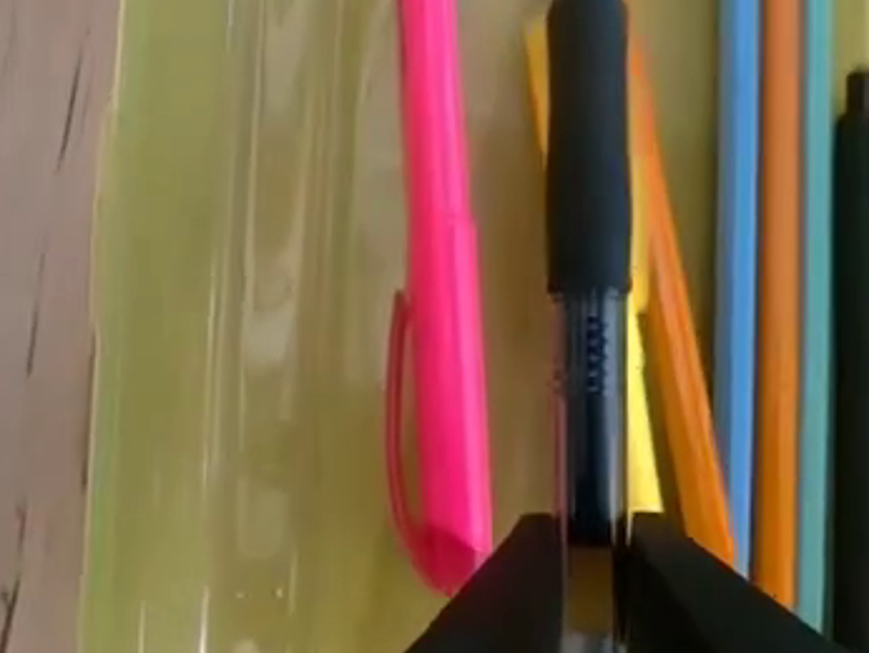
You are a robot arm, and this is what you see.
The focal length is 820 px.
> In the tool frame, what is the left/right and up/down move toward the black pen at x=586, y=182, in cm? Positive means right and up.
-0.1, 4.6
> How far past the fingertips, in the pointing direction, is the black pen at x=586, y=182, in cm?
0.8
